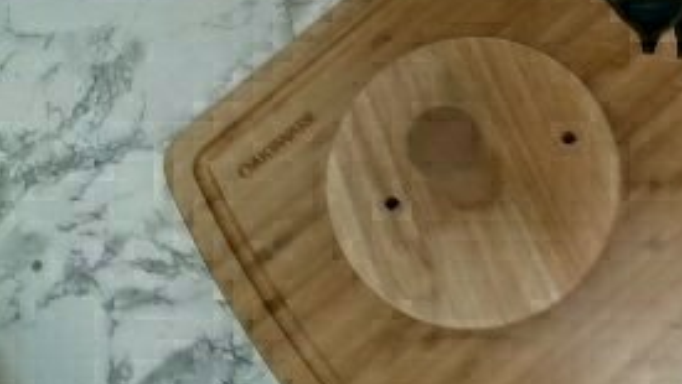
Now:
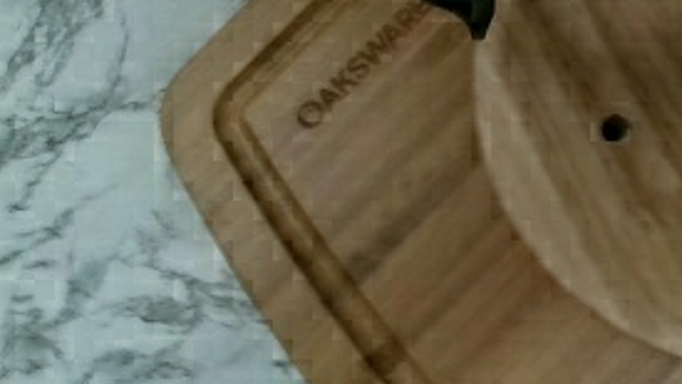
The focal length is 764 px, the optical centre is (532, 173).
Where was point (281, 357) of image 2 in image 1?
[220, 298]
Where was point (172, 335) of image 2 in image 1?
[162, 281]
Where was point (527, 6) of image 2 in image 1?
[356, 135]
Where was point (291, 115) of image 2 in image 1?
[235, 169]
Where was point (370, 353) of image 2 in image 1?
[266, 300]
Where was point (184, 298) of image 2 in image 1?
[170, 261]
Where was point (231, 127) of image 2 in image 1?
[202, 171]
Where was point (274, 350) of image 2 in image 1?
[217, 294]
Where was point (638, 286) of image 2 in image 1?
[391, 281]
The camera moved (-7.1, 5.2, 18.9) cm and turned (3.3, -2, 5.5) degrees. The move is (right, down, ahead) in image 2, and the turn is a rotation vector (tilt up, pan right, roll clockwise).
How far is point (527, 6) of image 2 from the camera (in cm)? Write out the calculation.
Same point in image 1: (356, 135)
Lens distortion: small
Without the rotation = (356, 135) rotated by (-3.3, 2, -5.5) degrees = (383, 195)
Disparity in y = 195 - 6 = 189 px
Pixels from centre = 195 - 173 = 22 px
Depth = (focal length × move down - pixels from centre × move ahead) / disparity = (764 × 5.2 - 22 × 18.9) / 189 = (3972.8 - 415.8) / 189 = 3557 / 189 = 18.8 cm
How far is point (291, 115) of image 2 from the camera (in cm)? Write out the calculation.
Same point in image 1: (235, 169)
Lens distortion: small
Without the rotation = (235, 169) rotated by (-3.3, 2, -5.5) degrees = (268, 240)
Disparity in y = 240 - 115 = 125 px
Pixels from centre = 240 - 173 = 67 px
Depth = (focal length × move down - pixels from centre × move ahead) / disparity = (764 × 5.2 - 67 × 18.9) / 125 = (3972.8 - 1266.3) / 125 = 2706.5 / 125 = 21.7 cm
